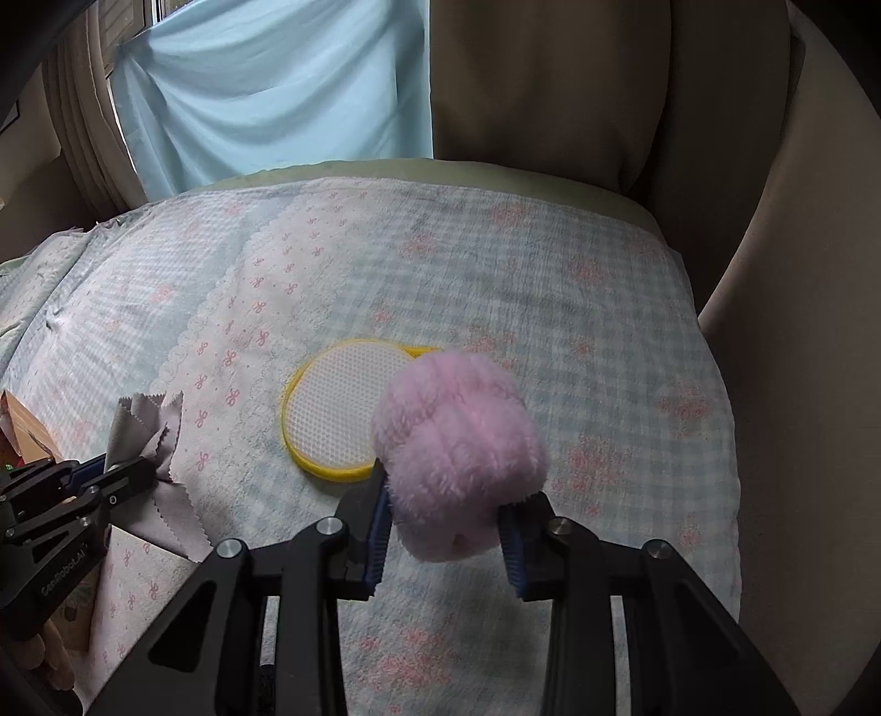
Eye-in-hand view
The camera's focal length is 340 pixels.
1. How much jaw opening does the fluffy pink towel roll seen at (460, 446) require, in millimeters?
47 mm.
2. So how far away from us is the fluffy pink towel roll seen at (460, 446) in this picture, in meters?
0.088 m.
